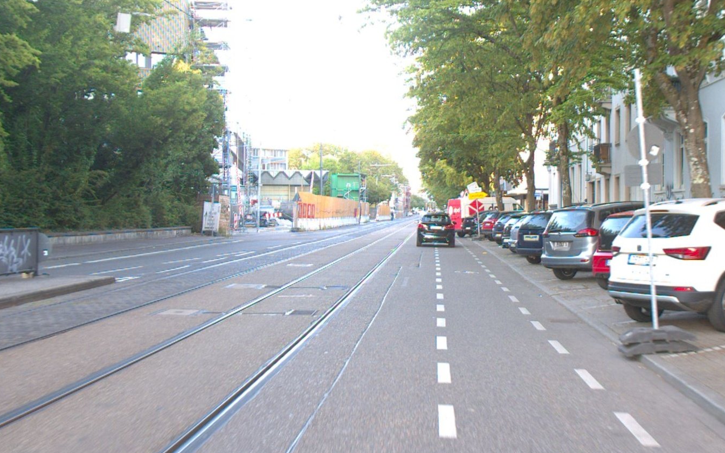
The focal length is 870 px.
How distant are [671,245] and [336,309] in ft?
16.4

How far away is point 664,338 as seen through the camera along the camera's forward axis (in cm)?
937

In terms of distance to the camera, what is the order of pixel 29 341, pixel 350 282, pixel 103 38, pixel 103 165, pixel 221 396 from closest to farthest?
pixel 221 396
pixel 29 341
pixel 350 282
pixel 103 38
pixel 103 165

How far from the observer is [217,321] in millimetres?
11620

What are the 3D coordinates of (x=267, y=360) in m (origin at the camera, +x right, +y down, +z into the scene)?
(-0.93, 1.25, 8.61)

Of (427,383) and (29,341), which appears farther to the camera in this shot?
(29,341)

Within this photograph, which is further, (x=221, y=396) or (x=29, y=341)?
(x=29, y=341)

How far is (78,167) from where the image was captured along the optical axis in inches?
1654

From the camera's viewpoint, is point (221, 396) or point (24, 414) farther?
point (221, 396)

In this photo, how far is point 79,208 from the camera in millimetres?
39293

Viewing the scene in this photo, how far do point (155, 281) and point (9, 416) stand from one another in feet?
38.8

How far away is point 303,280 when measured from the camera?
720 inches

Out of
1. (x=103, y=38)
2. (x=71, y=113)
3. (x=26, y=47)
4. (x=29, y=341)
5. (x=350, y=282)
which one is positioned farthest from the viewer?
(x=103, y=38)

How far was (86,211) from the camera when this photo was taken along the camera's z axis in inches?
1577

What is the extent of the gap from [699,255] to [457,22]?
848 inches

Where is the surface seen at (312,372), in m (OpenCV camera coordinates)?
(-0.45, 1.27, 8.02)

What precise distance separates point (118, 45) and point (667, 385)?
33.7 metres

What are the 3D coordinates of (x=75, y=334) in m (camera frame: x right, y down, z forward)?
(-3.30, 1.19, 10.22)

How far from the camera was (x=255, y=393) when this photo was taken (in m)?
7.10

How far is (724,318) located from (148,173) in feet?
118

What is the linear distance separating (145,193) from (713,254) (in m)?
39.4

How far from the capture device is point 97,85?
34926mm

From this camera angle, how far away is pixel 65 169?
36.7 m
